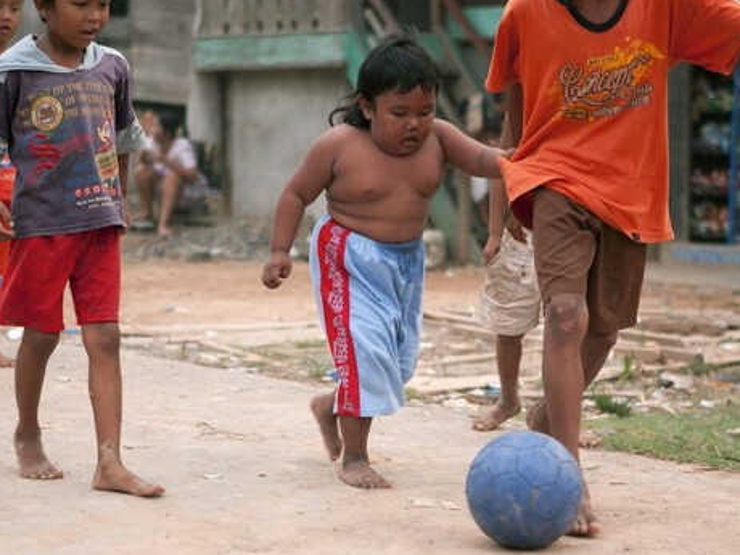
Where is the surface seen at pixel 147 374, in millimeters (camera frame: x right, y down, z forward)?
(-1064, 461, 7585)

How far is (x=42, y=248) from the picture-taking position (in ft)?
16.7

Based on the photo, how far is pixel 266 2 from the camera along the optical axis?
761 inches

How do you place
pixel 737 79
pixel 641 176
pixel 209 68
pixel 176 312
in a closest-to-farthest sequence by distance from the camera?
1. pixel 641 176
2. pixel 176 312
3. pixel 737 79
4. pixel 209 68

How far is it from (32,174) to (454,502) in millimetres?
1698

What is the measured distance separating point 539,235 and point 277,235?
1.02m

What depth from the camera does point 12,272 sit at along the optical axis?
5.14m

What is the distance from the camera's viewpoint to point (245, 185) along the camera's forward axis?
799 inches

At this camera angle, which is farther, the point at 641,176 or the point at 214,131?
the point at 214,131

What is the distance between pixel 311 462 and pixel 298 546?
131 cm

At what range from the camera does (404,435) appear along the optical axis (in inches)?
246

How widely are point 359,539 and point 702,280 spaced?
441 inches

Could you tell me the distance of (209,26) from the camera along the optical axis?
19977mm

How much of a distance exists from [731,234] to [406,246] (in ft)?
39.3

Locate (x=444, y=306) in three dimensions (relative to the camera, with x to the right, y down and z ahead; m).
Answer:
(0.59, 0.23, 12.62)

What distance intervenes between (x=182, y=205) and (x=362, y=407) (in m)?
15.0

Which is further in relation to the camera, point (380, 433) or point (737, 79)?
point (737, 79)

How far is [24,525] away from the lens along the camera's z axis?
4.45 metres

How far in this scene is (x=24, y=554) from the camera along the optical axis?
411 cm

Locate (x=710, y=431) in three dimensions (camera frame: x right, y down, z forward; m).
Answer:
(1.42, 0.65, 6.69)

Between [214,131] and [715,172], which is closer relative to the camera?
[715,172]

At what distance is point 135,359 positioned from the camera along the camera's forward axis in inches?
321

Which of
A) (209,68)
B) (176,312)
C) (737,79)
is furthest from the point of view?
(209,68)
